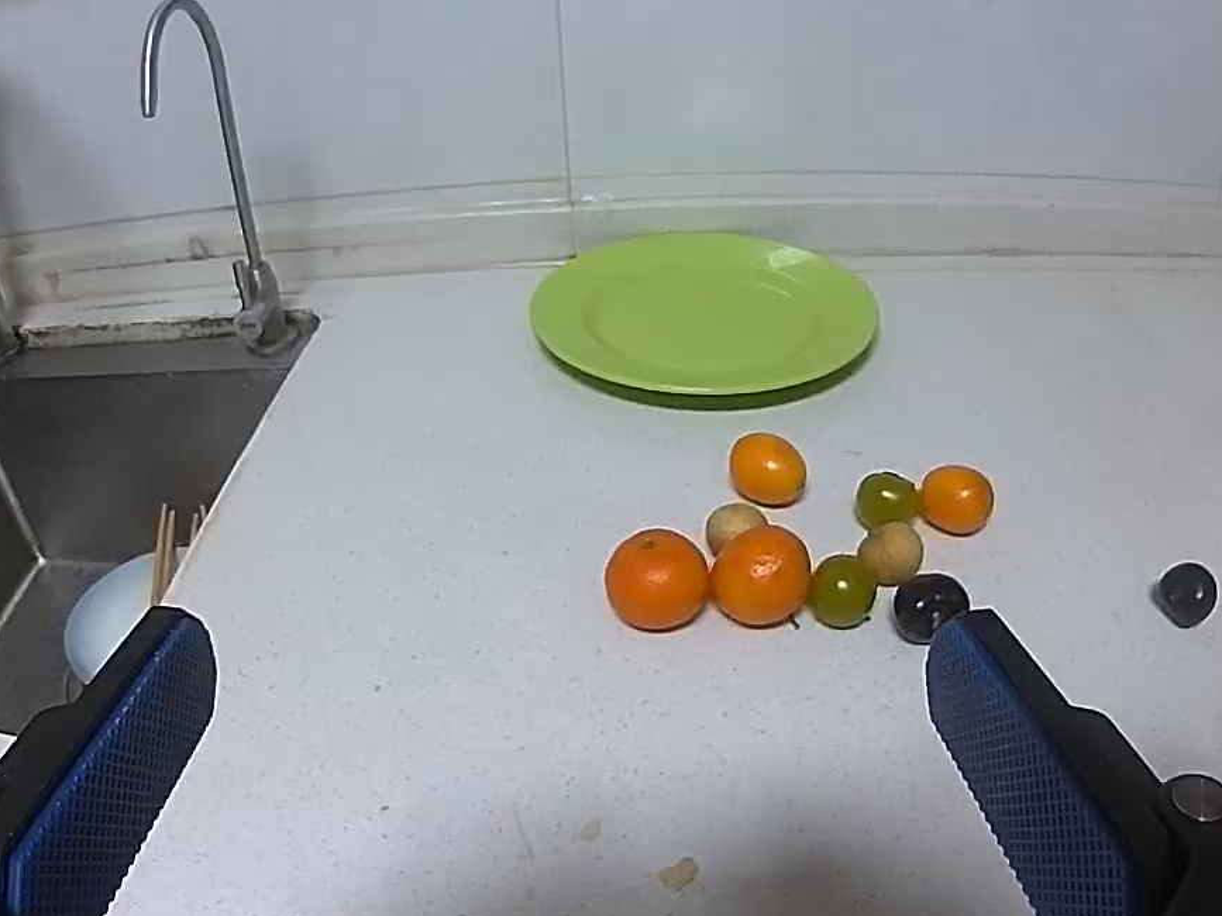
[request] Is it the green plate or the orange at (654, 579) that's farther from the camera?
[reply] The green plate.
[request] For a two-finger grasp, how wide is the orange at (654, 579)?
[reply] 3.9 centimetres.
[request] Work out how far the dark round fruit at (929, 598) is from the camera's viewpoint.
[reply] 30.3 centimetres.
